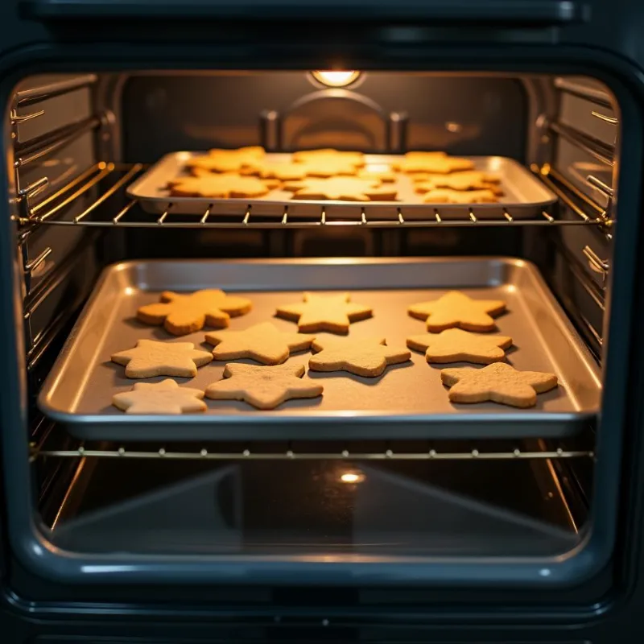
Roughly how long would you say the star-shaped cookie located at (x=262, y=385) is? Tell me briefly.
=> The longest measurement of the star-shaped cookie located at (x=262, y=385) is around 0.085 m.
Roughly how long would you say the lower baking tray located at (x=344, y=394) is? Tell me briefly.
=> The longest measurement of the lower baking tray located at (x=344, y=394) is around 0.411 m.
Roughly how long would you say the baked biscuit located at (x=497, y=385) is? Tell me briefly.
=> The longest measurement of the baked biscuit located at (x=497, y=385) is around 0.084 m.
Need depth of the baked biscuit located at (x=497, y=385) from the camera. Tell me briefly.
=> The range from the camera to the baked biscuit located at (x=497, y=385) is 1.046 m.
Find the distance between the star-shaped cookie located at (x=262, y=385) and the camera. Tell me briefly.
=> From the lens, the star-shaped cookie located at (x=262, y=385) is about 1.052 m away.
